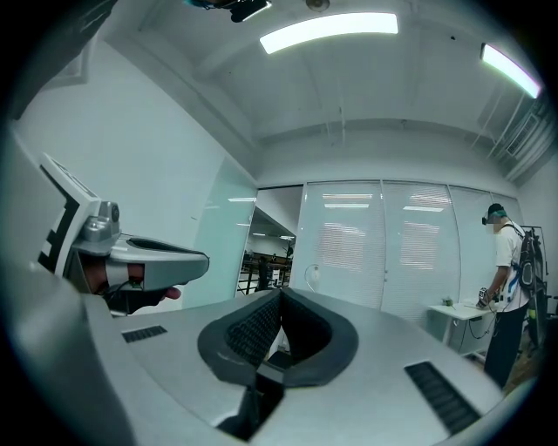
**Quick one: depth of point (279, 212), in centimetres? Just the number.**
263.8

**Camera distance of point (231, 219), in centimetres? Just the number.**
186.4

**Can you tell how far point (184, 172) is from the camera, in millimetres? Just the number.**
1205

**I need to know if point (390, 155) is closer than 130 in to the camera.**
Yes.

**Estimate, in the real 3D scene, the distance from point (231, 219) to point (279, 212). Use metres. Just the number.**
1.054

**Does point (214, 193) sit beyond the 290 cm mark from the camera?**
No.

